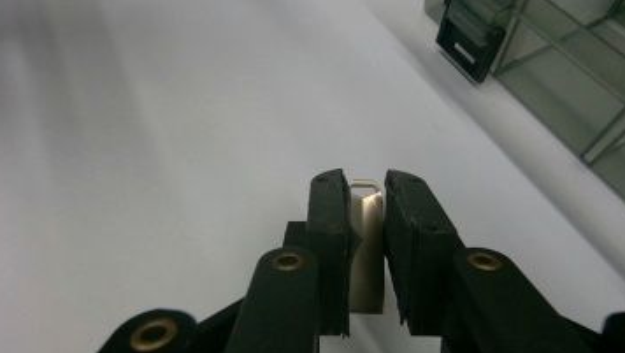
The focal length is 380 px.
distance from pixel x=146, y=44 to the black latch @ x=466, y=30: 14.1 centimetres.
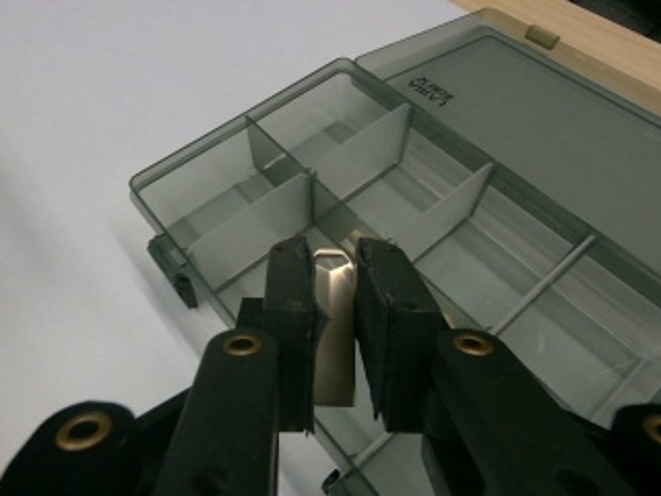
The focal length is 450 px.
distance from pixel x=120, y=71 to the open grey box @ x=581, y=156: 28.5 centimetres.
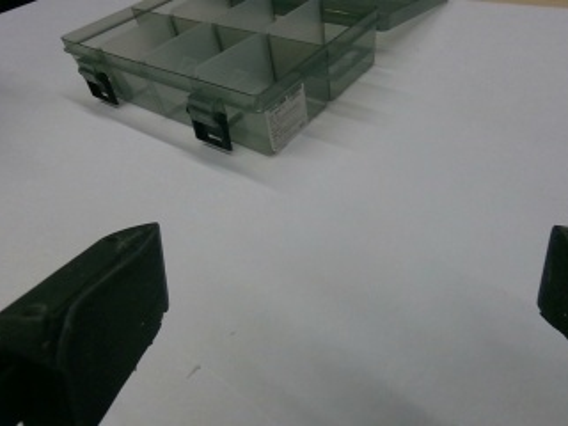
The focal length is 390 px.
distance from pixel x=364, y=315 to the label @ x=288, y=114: 12.2 centimetres.
